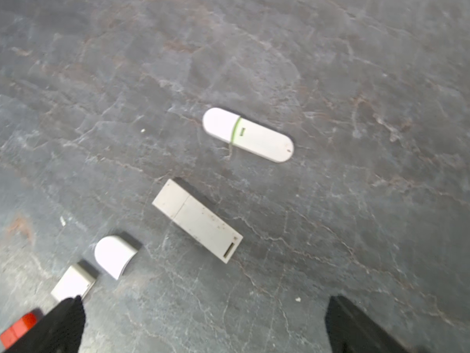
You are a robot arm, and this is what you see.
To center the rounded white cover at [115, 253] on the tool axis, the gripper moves 5.4 centimeters left and 2.6 centimeters down.
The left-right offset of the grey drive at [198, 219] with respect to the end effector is 0.6 centimeters left.
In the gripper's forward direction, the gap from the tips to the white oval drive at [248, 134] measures 9.4 centimeters.
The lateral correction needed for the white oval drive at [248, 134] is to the right.
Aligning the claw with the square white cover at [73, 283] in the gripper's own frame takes 7.7 centimeters left and 3.7 centimeters down.
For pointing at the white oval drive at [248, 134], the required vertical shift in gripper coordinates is up.
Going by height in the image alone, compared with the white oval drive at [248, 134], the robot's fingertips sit lower.
